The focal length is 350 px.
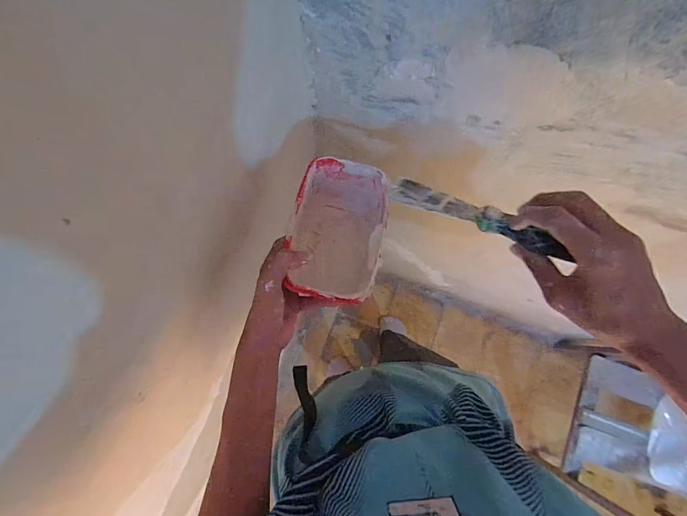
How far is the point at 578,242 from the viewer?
283mm

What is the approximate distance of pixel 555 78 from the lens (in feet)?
1.089

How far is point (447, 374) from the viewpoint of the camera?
1.841 ft

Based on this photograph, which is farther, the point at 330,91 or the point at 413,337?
the point at 413,337

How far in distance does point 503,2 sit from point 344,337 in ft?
4.234

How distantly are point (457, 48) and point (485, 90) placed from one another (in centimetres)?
6.0

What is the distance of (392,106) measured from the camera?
0.452 metres

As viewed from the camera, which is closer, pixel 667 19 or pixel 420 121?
pixel 667 19

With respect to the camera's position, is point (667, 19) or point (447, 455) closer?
point (667, 19)

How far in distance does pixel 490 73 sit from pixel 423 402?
387mm

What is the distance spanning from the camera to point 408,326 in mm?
1495

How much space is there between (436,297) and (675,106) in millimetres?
1221

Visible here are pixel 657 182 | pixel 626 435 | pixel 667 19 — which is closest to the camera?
pixel 667 19

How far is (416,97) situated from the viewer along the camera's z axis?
42.1cm

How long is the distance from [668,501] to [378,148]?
1.810 m

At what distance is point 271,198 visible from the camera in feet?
1.608

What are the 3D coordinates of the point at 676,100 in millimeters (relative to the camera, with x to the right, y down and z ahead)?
(289, -138, 312)

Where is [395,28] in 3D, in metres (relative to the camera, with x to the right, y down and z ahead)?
(0.050, -0.224, 0.336)

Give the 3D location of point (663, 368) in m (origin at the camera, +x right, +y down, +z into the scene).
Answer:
(0.259, 0.089, 0.295)

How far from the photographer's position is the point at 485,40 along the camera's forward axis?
318mm

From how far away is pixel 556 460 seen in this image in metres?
1.354

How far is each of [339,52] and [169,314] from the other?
340mm

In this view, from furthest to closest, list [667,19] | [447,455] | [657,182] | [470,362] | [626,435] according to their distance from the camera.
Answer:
1. [470,362]
2. [626,435]
3. [657,182]
4. [447,455]
5. [667,19]
